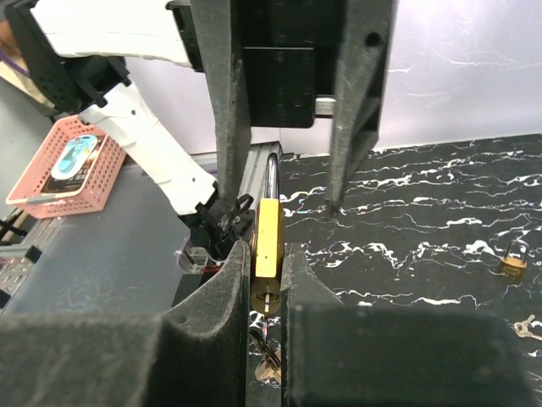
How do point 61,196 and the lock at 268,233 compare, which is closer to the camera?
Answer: For point 61,196 versus the lock at 268,233, closer to the camera is the lock at 268,233.
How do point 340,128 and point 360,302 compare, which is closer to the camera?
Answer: For point 340,128 versus point 360,302, closer to the camera is point 340,128.
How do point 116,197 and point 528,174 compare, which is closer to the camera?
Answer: For point 116,197 versus point 528,174, closer to the camera is point 528,174.
